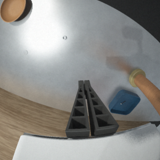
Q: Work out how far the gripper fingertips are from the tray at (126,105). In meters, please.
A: 0.43
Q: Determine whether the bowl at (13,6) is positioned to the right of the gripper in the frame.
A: no
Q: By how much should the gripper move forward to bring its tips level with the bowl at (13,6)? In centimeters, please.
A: 20
